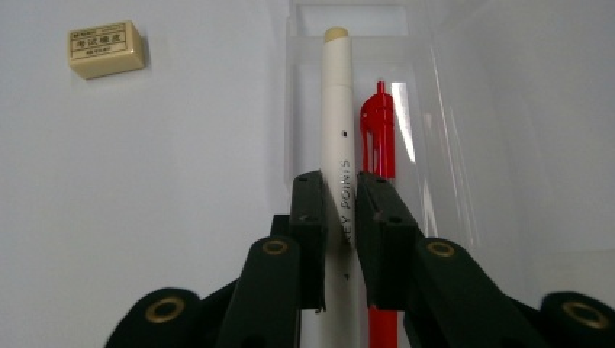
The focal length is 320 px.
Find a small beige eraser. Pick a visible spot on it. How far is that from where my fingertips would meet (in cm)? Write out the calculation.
Where the fingertips would meet: pixel (332, 192), depth ≈ 11.2 cm
Small beige eraser: pixel (106, 48), depth ≈ 15.9 cm
Forward = object depth − fingertip depth = 15.9 − 11.2 = 4.7 cm
Right of the fingertips ≈ -11.1 cm
Down from the fingertips ≈ -7.0 cm
Distance = √(forward² + right² + down²) = √(4.7² + (-11.1)² + (-7.0)²) = 13.9 cm
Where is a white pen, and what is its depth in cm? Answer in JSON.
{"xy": [337, 102], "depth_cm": 9.8}
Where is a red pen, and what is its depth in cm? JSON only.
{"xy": [379, 131], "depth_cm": 14.7}
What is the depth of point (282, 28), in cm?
18.0
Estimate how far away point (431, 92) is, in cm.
16.7
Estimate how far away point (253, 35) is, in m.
0.18
